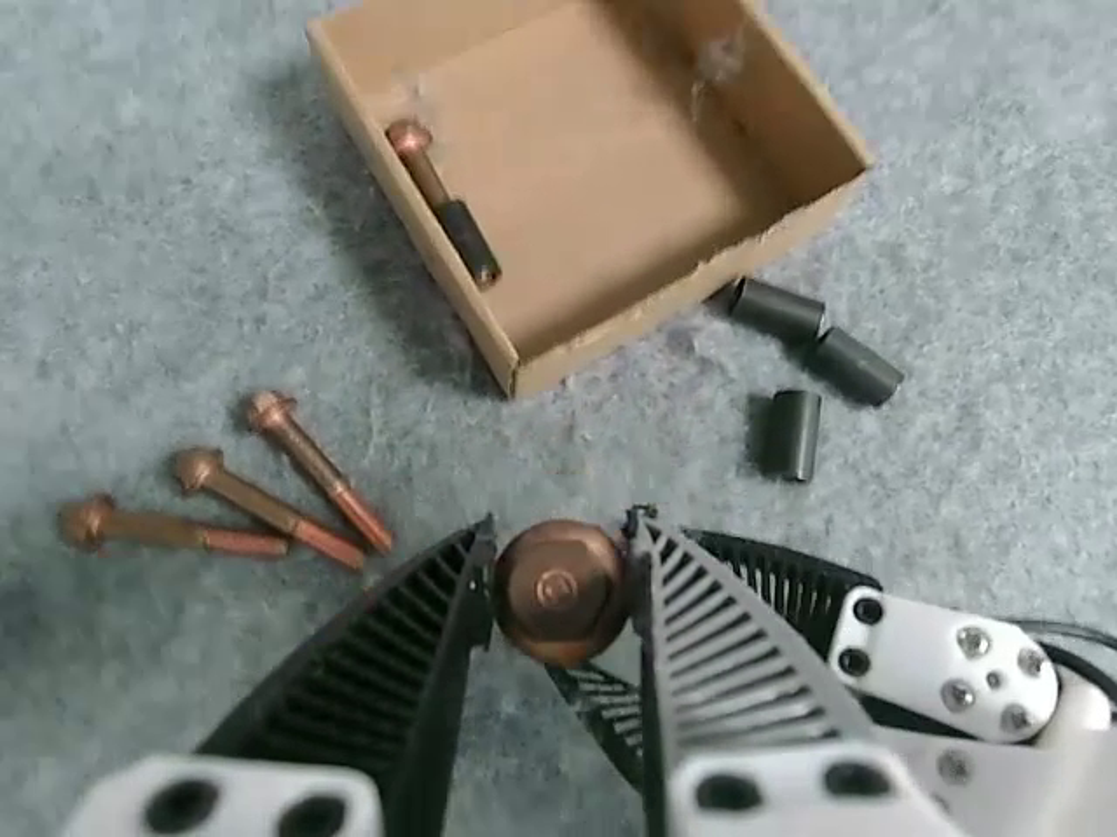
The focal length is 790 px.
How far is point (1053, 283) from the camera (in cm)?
33.5
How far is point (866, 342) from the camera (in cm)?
32.3
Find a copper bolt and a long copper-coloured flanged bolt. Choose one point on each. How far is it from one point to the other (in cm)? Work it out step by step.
Copper bolt: pixel (91, 522), depth ≈ 27.5 cm
Long copper-coloured flanged bolt: pixel (269, 408), depth ≈ 28.5 cm
Difference across the image ≈ 7.0 cm
Depth difference = 28.5 − 27.5 = 1.0 cm
Distance = √(difference across the image² + depth difference²) = √(7.0² + 1.0²) = 7.1 cm
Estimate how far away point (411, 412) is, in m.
0.30
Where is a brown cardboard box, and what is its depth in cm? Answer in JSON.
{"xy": [634, 170], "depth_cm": 33.3}
